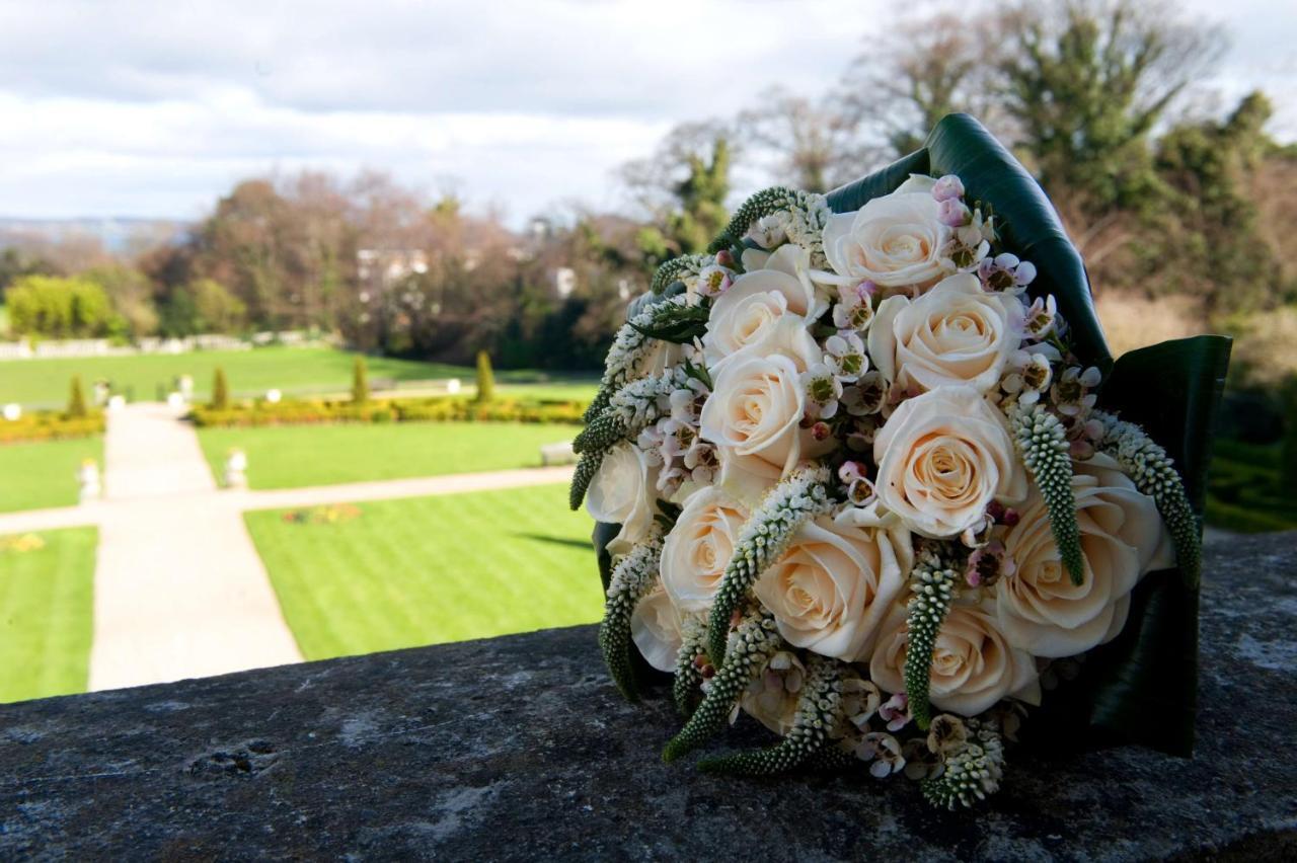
From this photo, how wide is the bridal bouquet @ (898, 483)? 0.250 m
Depth to the glossy leaf @ (1009, 213), please. 0.599 m
Sanity check: how long is the cream rose @ (1103, 553) really? 0.074 m
Distance of the bridal bouquet @ (898, 483) from the lens? 0.549 m
